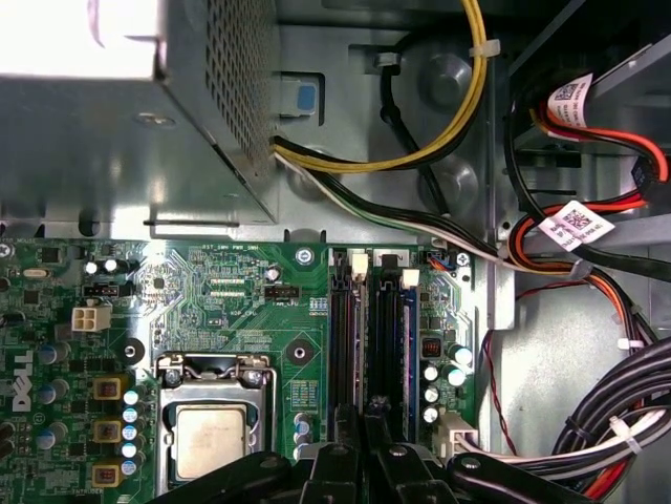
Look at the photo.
What depth would a depth sensor at the camera report for the spot at pixel [125, 478]?
Approximately 0.18 metres.
Estimate depth: the spot at pixel [66, 230].
The depth is 0.19 metres.
I want to know how far the spot at pixel [107, 330] is from the camera.
Close to 0.18 metres.
Between the spot at pixel [483, 344] and the spot at pixel [107, 330], how far is it?
My estimate is 0.17 metres.
Say which is more distant from the camera: the spot at pixel [483, 344] or the spot at pixel [594, 72].
The spot at pixel [483, 344] is deeper.
